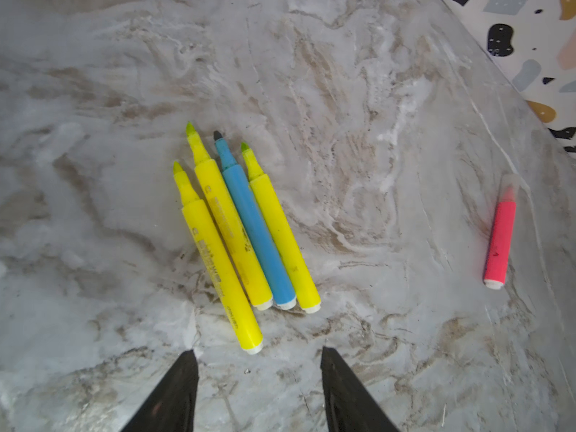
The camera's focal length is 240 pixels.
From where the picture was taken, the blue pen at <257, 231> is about 0.16 m away.
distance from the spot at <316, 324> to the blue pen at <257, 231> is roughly 0.08 m
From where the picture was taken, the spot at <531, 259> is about 0.34 m away.
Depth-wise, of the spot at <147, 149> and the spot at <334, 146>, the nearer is the spot at <147, 149>.
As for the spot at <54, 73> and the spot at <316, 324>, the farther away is the spot at <316, 324>.
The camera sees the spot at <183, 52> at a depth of 0.17 m.
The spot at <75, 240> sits 0.12 m from the camera.
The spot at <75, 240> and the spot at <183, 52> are 0.13 m apart.
